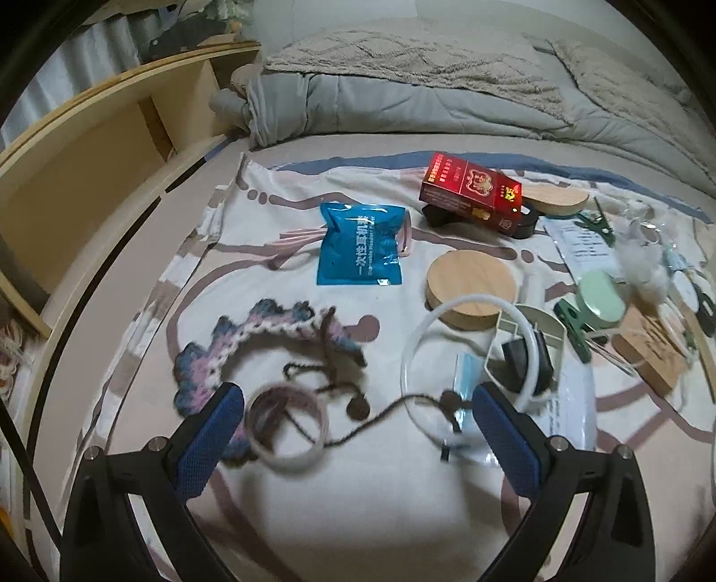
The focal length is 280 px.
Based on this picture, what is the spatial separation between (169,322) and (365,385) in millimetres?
168

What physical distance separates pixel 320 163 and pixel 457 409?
1.152 feet

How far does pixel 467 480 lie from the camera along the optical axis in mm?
116

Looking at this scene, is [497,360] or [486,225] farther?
[486,225]

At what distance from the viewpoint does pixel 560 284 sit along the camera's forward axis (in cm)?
17.4

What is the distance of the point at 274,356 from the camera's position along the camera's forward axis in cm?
17.5

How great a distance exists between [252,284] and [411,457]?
0.178 m

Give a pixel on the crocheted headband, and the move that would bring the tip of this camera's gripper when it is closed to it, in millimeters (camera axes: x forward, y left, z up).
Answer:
[201,369], offset (16, 94, -3)

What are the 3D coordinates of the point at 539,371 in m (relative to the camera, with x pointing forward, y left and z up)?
(0.108, -0.089, -0.031)

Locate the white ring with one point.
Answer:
(470, 358)

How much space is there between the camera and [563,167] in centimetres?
25.7

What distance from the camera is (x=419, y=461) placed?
128 millimetres

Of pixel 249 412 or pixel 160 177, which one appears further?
pixel 160 177

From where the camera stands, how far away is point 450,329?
0.583ft

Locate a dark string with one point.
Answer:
(376,421)

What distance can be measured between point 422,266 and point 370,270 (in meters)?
0.045

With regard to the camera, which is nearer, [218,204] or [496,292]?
[496,292]

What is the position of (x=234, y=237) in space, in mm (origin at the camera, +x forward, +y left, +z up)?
(257, 124, 71)

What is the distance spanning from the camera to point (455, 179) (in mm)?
204

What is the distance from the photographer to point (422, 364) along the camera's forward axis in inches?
6.52

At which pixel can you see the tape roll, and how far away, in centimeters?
(287, 425), 14.9 centimeters
